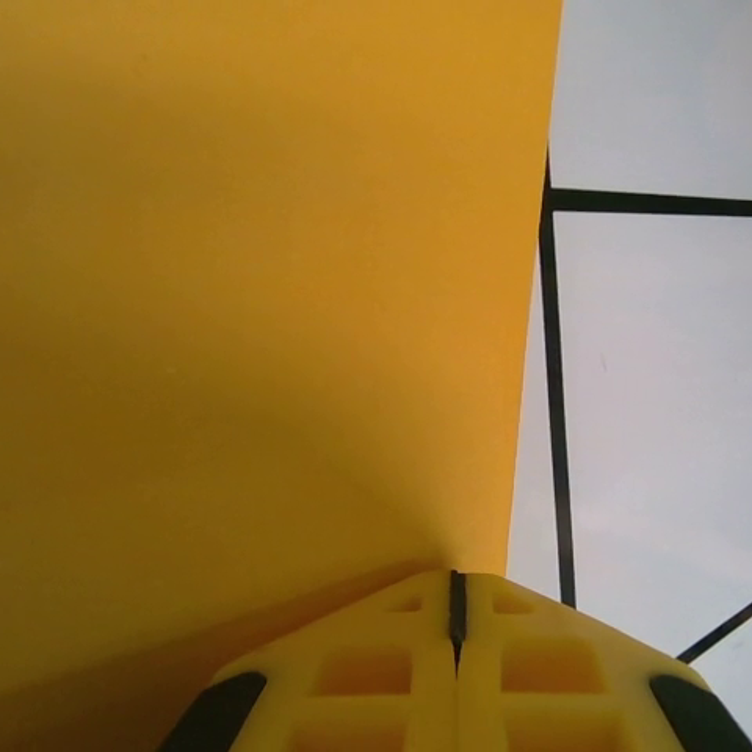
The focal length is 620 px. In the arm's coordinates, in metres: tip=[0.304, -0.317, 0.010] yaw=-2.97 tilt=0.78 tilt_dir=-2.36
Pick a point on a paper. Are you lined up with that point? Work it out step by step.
Paper: pixel (232, 282)
Going straight down, the gripper lands at: (450, 601)
Offset right in the image ≈ -0.033 m
Offset up in the image ≈ 0.046 m
Image right, in the arm's axes = (cos(yaw), sin(yaw)) = (cos(-2.97), sin(-2.97)) = (-0.985, -0.171)
Image up, in the arm's axes = (-sin(yaw), cos(yaw)) = (0.171, -0.985)
Move = offset right × image right + offset up × image up = -0.033 × (-0.985, -0.171) + 0.046 × (0.171, -0.985) = (0.040, -0.040) m
Target = tip + move = (0.304, -0.317) + (0.040, -0.040) = (0.344, -0.357) m
Distance to move = √(0.040² + (-0.040)²) = 0.057 m
Lined up (within 0.02 m)? 0.057 ≥ 0.02, so no
